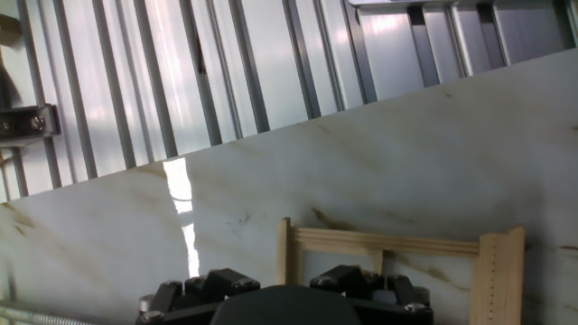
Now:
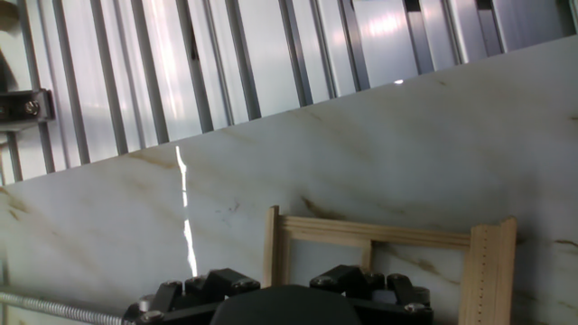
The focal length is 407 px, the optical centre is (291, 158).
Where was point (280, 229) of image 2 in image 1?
[292, 241]
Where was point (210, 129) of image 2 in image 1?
[219, 142]
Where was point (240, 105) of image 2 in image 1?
[248, 118]
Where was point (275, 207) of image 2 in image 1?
[287, 219]
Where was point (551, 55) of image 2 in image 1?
[552, 67]
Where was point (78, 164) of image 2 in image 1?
[85, 179]
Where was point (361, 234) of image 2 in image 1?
[372, 244]
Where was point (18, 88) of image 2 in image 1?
[22, 103]
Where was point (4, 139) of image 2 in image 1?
[9, 154]
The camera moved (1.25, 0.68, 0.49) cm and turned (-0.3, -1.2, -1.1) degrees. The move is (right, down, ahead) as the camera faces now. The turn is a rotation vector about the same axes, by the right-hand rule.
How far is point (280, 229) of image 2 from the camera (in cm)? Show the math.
Match in image 1: (292, 241)
Lens distortion: small
With the camera's turn undone = (292, 241) rotated by (0.3, 1.2, 1.1) degrees = (299, 239)
Disparity in x = 299 − 280 = 19 px
Pixels from centre = 299 − 291 = 8 px
Depth = (focal length × move right − pixels from centre × move ahead) ÷ disparity = (407 × 1.25 − 8 × 0.49) ÷ 19 = (508.75 − 3.92) ÷ 19 = 504.83 ÷ 19 = 26.6 cm
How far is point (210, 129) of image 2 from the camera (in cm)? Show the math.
Match in image 1: (219, 142)
Lens distortion: small
With the camera's turn undone = (219, 142) rotated by (0.3, 1.2, 1.1) degrees = (228, 139)
Disparity in x = 228 − 210 = 18 px
Pixels from centre = 228 − 291 = -63 px
Depth = (focal length × move right − pixels from centre × move ahead) ÷ disparity = (407 × 1.25 − (-63) × 0.49) ÷ 18 = (508.75 − (-30.87)) ÷ 18 = 539.62 ÷ 18 = 30.0 cm
